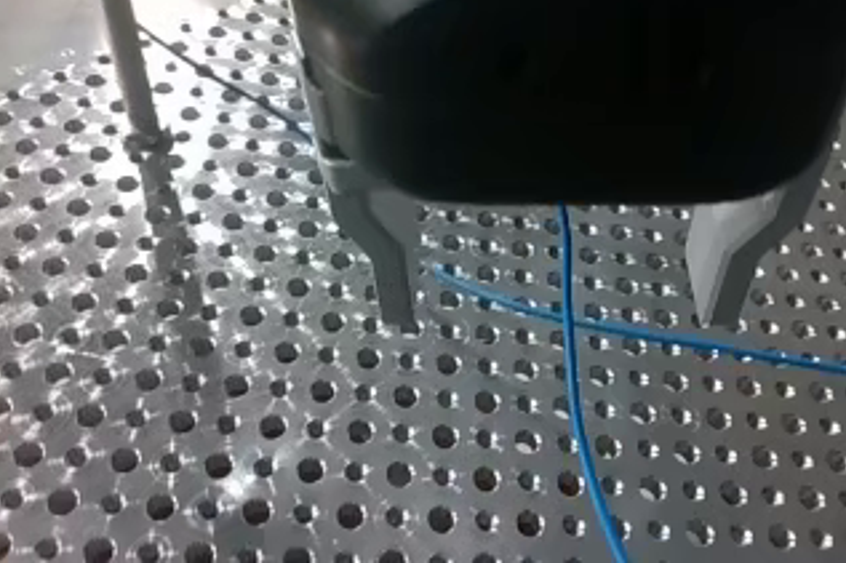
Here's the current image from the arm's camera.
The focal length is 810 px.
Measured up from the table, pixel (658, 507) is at 0.0 cm.
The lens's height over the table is 25.2 cm.
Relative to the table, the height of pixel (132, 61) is 4.1 cm.
